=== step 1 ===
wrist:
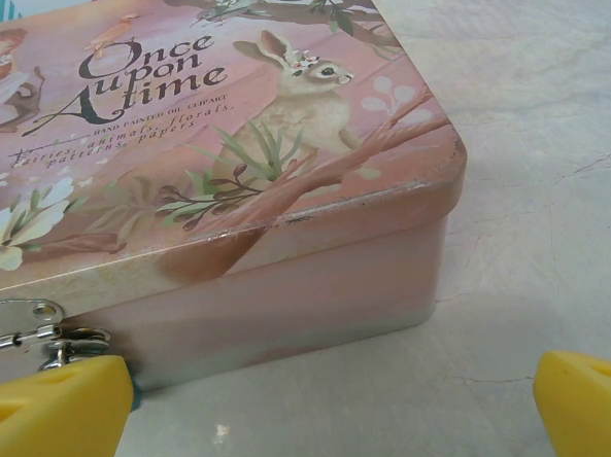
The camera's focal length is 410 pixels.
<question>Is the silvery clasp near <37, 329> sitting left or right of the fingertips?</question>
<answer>left</answer>
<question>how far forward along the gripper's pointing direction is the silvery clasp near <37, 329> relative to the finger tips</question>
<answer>0.6 inches</answer>
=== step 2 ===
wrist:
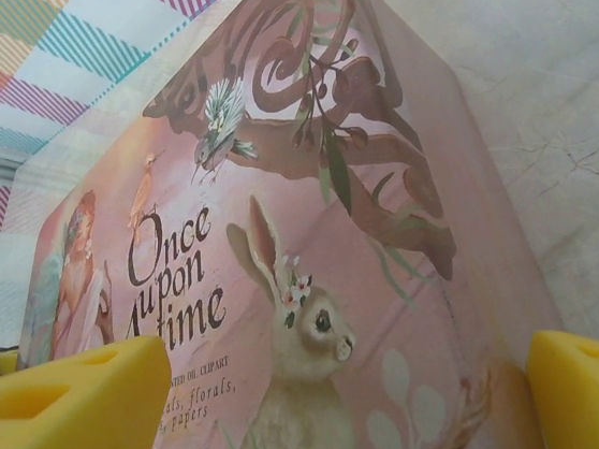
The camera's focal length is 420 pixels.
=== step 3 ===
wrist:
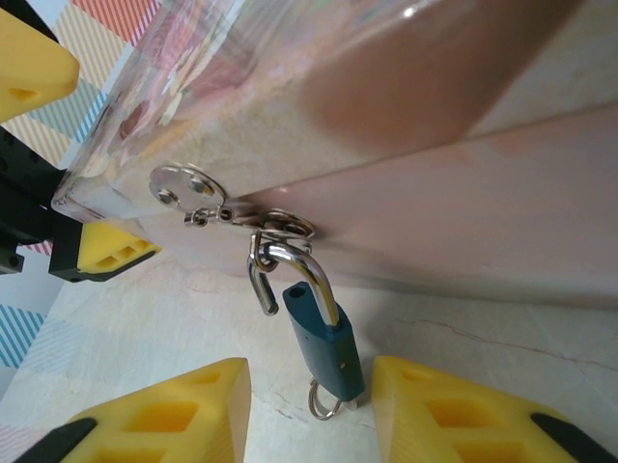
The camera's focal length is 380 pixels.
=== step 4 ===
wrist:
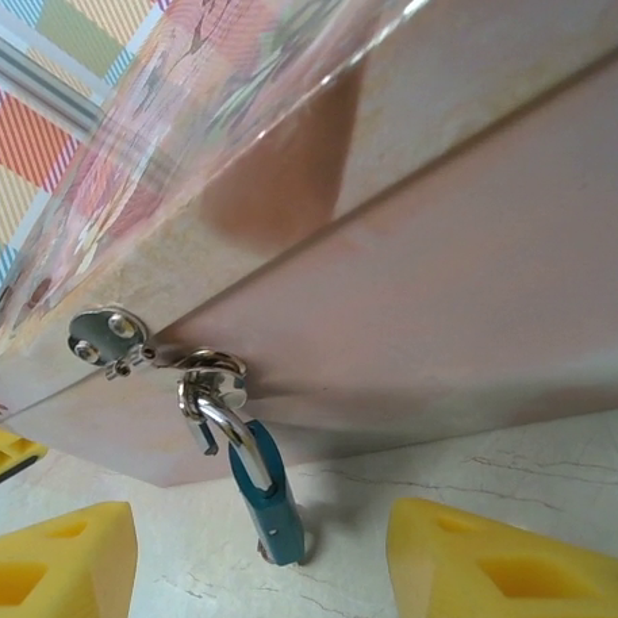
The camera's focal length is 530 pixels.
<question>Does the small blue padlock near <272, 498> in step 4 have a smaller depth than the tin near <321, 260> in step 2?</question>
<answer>no</answer>
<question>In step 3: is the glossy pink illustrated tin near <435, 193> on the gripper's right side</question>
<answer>yes</answer>
